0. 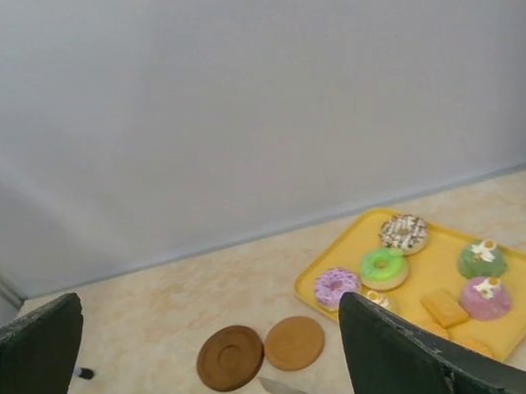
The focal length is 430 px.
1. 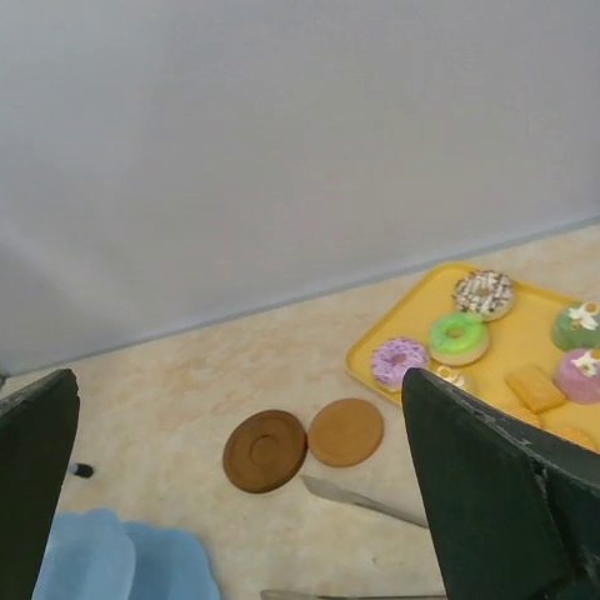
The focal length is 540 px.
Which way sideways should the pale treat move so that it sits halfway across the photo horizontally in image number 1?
left

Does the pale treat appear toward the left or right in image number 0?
right

